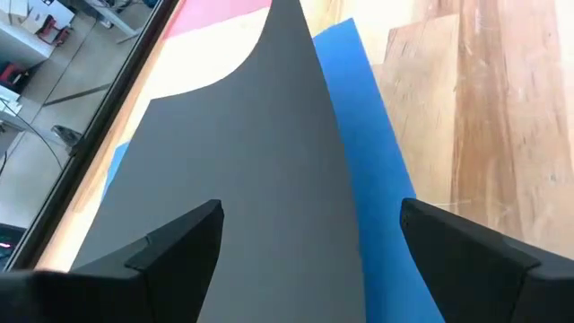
For alignment with the raised grey paper at <260, 170>, is a left correction of the hand required? (Y/N)
=> Y
Would the hand remain short of the raised grey paper at <260, 170> following a 50 millimetres forward move along its axis? (Y/N)
=> Y
